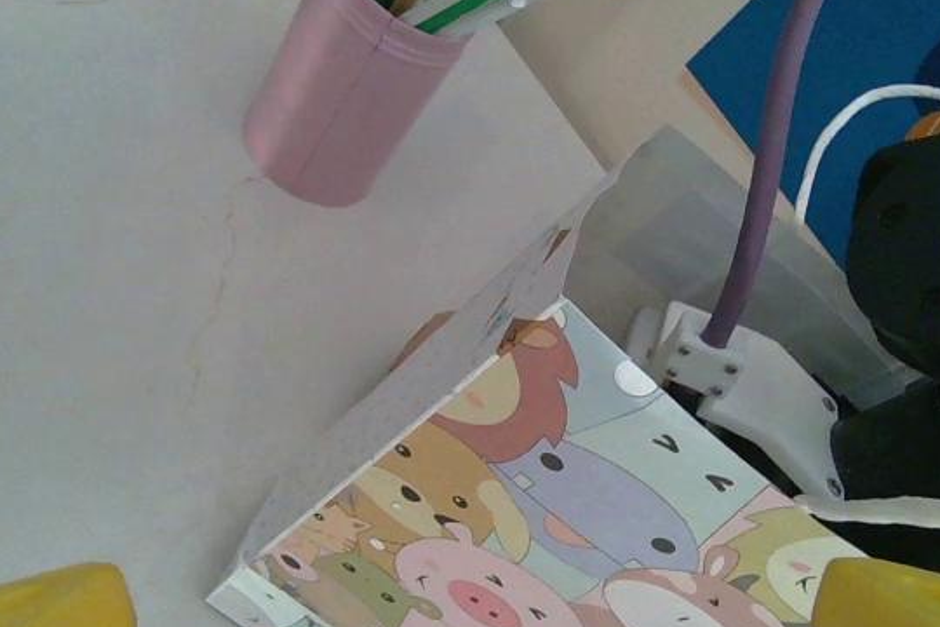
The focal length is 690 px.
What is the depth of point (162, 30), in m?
0.503
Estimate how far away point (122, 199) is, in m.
0.409
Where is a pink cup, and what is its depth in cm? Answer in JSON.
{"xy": [352, 79], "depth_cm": 41.8}
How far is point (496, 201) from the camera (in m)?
0.634
